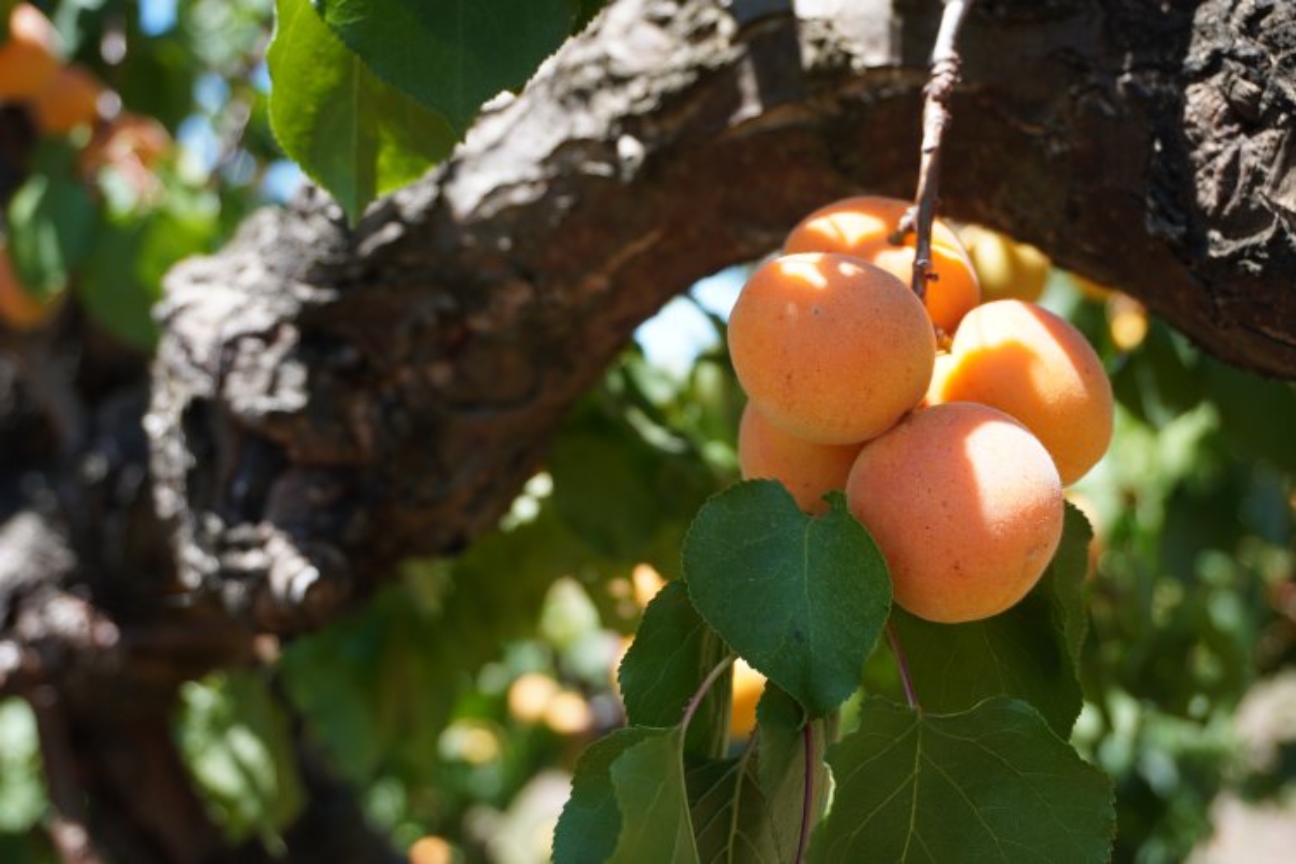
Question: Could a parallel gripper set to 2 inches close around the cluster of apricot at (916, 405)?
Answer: Nope

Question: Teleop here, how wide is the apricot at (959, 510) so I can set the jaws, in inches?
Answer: 1.8

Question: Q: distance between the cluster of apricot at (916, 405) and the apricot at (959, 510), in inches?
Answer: 1.4

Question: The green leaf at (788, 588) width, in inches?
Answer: 2.0

